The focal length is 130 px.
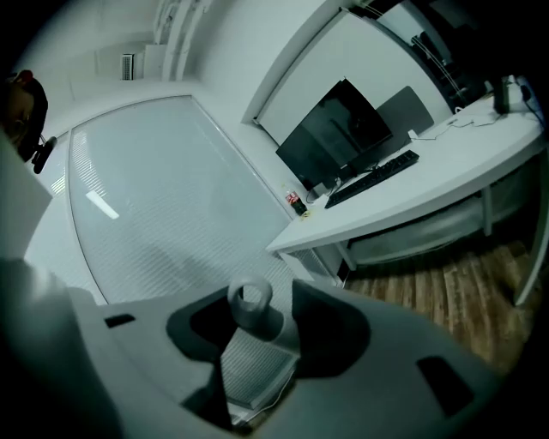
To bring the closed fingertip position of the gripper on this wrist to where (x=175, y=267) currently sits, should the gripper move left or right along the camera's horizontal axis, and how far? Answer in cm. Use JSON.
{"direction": "left", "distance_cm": 42.7}

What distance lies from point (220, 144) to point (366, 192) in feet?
3.255

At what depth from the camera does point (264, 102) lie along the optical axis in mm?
954

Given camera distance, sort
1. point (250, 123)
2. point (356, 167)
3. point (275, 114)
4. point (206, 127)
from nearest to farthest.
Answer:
point (356, 167) → point (206, 127) → point (275, 114) → point (250, 123)

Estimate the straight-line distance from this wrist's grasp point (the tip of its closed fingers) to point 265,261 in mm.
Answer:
680

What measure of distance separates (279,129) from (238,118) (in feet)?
1.376

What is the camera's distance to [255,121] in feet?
3.634

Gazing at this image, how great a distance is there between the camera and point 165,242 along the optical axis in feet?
1.678

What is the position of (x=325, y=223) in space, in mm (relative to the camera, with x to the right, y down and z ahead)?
(214, 16, 471)

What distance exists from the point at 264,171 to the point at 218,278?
0.799 meters

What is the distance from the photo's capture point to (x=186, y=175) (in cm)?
66.9

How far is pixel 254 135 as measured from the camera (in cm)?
108.3

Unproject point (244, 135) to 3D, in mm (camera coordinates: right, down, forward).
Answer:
(-218, -747, 1017)

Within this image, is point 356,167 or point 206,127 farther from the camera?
point 206,127

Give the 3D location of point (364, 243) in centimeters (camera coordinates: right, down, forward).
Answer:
(93.3, 23.5, 110.2)

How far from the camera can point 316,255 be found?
98.0cm

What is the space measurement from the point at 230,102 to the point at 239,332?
1801 mm

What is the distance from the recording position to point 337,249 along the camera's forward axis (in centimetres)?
108.8

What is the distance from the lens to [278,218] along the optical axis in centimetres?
91.6

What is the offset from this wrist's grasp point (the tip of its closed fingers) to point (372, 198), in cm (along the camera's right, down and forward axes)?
(33.8, -12.0, 24.3)

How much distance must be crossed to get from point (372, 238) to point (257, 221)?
43.80 inches

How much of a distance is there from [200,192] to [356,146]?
0.891m

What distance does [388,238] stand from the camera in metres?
0.899

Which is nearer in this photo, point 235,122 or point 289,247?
point 289,247

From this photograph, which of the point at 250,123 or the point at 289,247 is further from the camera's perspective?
the point at 250,123

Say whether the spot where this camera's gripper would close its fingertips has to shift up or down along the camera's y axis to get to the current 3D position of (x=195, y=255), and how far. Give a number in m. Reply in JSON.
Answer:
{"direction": "down", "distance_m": 0.126}

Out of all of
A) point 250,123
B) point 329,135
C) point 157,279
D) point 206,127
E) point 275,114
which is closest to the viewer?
point 157,279
